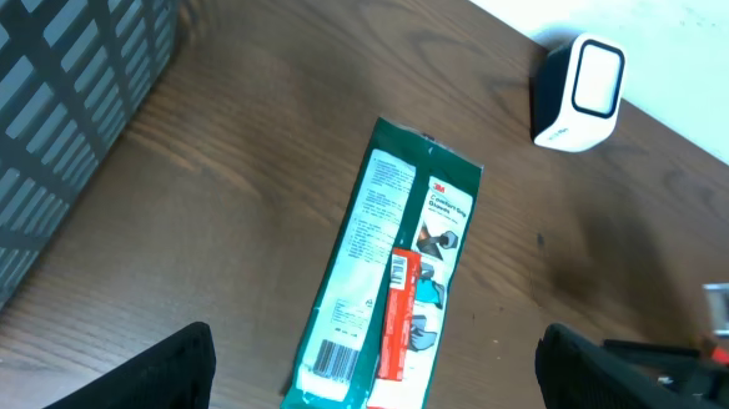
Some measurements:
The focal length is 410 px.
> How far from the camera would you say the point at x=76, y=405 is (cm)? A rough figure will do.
6 centimetres
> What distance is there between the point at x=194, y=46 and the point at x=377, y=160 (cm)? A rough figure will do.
21 centimetres
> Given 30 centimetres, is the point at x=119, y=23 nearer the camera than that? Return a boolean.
true
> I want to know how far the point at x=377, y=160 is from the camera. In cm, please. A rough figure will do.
43 centimetres
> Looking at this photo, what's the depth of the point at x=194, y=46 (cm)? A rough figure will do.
39 centimetres
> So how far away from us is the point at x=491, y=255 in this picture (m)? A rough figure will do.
0.46 metres
